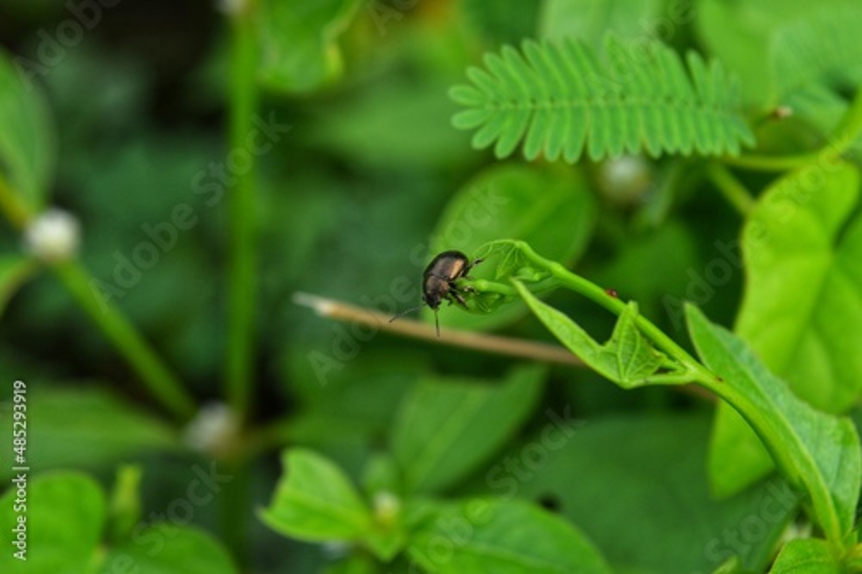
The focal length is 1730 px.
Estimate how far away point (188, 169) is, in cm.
24.2
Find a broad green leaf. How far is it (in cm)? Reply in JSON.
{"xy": [643, 493], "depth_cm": 17.6}
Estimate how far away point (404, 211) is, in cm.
22.7
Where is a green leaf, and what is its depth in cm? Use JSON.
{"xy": [602, 102], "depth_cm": 15.3}
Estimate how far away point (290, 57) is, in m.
0.18
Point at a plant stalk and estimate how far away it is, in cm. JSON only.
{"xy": [128, 342], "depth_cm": 20.0}
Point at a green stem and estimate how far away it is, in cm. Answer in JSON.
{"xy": [618, 311], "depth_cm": 13.0}
